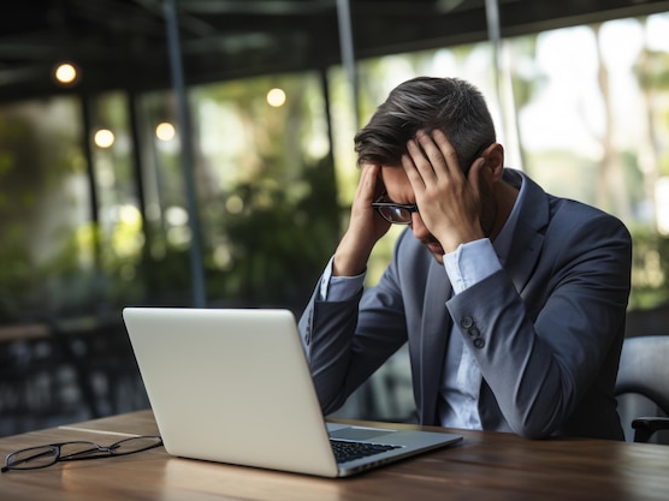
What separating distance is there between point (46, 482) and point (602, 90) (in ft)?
11.1

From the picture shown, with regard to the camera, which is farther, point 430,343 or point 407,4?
point 407,4

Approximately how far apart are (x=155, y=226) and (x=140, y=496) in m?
4.26

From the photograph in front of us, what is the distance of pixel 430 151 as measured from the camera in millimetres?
2003

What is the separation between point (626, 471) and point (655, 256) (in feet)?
9.81

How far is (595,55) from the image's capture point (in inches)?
177

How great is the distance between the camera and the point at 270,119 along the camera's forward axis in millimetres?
5744

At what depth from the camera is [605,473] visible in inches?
60.1

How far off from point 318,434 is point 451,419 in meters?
0.71

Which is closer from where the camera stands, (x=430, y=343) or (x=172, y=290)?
(x=430, y=343)

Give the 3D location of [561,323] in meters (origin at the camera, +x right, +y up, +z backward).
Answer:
(0.43, -0.14, -1.92)

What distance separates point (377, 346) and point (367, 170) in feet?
1.64

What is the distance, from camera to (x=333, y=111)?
550cm

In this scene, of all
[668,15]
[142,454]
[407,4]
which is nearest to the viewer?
[142,454]

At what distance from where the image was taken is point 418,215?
2046mm

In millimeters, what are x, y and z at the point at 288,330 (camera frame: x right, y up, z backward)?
(-73, -126, -1586)

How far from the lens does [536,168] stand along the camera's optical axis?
186 inches

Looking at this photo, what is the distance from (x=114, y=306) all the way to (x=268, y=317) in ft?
14.1

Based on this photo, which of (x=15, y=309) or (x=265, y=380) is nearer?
(x=265, y=380)

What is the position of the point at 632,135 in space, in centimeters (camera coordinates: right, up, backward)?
(131, 51, -446)

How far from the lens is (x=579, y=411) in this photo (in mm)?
2059

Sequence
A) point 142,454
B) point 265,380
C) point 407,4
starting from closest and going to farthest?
point 265,380 < point 142,454 < point 407,4

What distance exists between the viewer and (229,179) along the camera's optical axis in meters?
5.83
